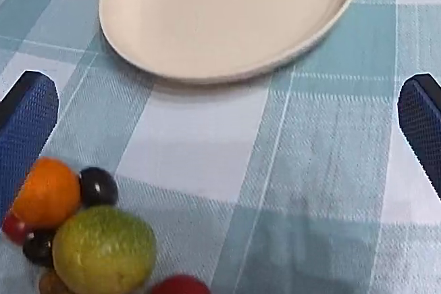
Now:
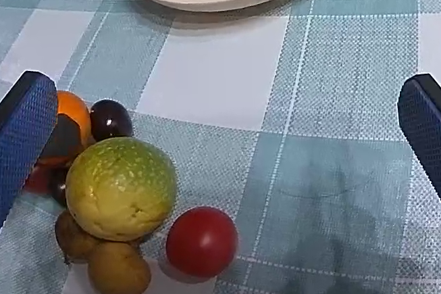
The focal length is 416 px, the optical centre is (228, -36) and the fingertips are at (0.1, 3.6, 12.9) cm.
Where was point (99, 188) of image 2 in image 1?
[86, 257]
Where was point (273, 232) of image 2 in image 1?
out of view
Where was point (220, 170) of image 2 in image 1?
[198, 240]
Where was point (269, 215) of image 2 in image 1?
[243, 281]
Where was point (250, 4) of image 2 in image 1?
[230, 79]
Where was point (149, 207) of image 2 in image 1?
[132, 273]
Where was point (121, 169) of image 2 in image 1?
[107, 239]
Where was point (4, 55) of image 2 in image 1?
out of view
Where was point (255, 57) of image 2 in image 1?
[234, 131]
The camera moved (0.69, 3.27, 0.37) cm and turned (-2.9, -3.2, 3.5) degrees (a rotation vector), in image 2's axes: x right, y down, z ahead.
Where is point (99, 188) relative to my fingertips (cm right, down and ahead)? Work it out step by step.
Match in image 1: (86, 257)
Lens distortion: too large to triangulate
Depth by eye ≈ 15.0 cm
Right of the camera ≈ -5.4 cm
Down from the camera ≈ 9.4 cm
Offset = (right, down, depth) − fingertips = (-5.4, 9.4, 15.0) − (0.1, 3.6, 12.9) = (-5.5, 5.8, 2.1) cm
Is that point where the fingertips would close? no
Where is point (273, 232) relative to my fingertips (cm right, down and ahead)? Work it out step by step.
Match in image 1: out of view, so can't triangulate
Depth by eye ≈ 15.7 cm
Right of the camera ≈ 2.0 cm
Down from the camera ≈ 11.9 cm
Offset = (right, down, depth) − fingertips = (2.0, 11.9, 15.7) − (0.1, 3.6, 12.9) = (1.9, 8.3, 2.8) cm
Is that point where the fingertips would close? no
